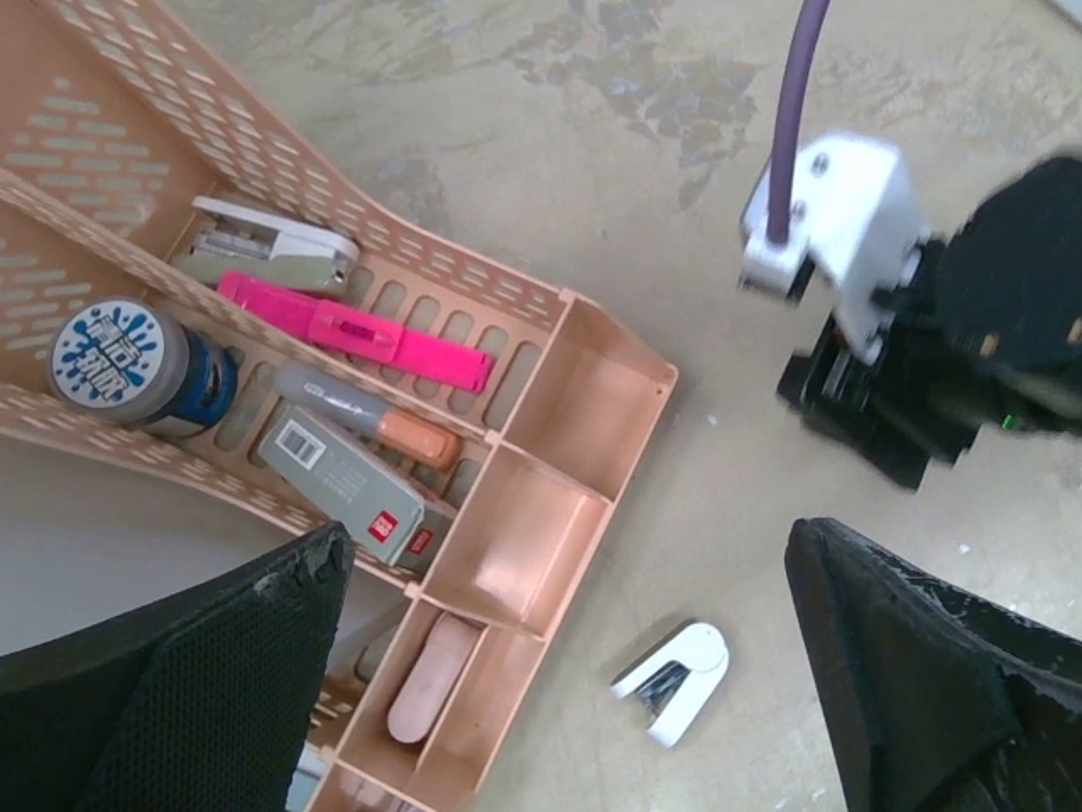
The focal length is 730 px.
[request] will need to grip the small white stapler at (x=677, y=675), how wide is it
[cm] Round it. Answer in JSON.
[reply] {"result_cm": 5}
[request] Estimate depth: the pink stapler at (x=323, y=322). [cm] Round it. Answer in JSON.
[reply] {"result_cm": 42}
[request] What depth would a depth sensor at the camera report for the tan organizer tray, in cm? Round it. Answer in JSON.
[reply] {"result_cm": 35}
